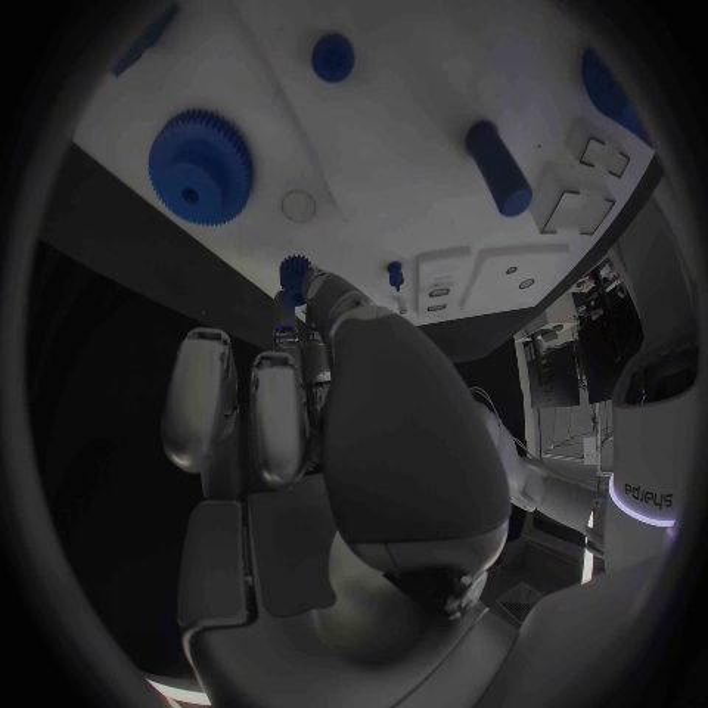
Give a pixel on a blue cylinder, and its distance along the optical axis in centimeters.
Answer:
(499, 165), 5.2 centimeters

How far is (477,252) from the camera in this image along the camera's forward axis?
0.157 metres

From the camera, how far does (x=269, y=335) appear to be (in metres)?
0.333

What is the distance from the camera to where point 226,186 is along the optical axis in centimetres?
7.7

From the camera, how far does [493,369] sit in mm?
1281

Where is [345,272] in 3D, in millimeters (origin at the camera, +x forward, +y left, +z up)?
(185, 4, 63)

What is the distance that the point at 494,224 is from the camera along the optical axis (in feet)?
0.409

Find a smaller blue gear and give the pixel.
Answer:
[331,56]

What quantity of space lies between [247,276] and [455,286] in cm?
22.1

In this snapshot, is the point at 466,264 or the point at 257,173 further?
the point at 466,264

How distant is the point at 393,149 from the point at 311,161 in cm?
4.5

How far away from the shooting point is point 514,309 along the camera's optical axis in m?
0.260

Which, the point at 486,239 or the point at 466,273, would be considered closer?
the point at 486,239

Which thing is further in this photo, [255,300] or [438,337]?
[438,337]

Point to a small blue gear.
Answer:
(295, 275)

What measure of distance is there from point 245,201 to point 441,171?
110 mm

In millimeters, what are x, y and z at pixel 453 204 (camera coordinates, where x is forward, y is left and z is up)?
(114, -73, 85)

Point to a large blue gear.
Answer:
(201, 165)

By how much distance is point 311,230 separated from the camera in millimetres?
136

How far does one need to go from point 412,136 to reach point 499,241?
0.429 ft

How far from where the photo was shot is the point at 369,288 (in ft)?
0.704
